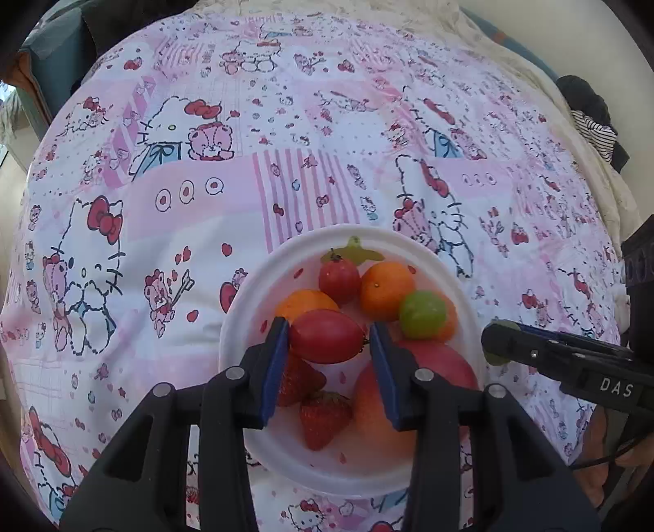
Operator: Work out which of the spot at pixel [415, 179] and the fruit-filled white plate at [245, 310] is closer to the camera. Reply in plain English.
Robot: Between the spot at pixel [415, 179] and the fruit-filled white plate at [245, 310], the one closer to the camera is the fruit-filled white plate at [245, 310].
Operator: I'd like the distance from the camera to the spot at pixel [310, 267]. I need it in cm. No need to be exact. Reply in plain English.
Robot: In this image, the depth of the spot at pixel [310, 267] is roughly 18 centimeters.
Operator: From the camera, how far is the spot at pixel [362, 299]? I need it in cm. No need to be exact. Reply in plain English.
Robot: The estimated depth of the spot at pixel [362, 299] from the camera is 17 centimeters.
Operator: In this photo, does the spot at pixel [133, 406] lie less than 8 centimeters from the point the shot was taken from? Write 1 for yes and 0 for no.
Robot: 0
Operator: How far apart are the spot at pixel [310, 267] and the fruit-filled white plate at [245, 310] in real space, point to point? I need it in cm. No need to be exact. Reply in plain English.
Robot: Between the spot at pixel [310, 267] and the fruit-filled white plate at [245, 310], the distance is 6 centimeters.
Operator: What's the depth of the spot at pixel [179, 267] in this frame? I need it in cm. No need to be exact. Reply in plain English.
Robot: The distance from the camera to the spot at pixel [179, 267] is 16 centimeters.
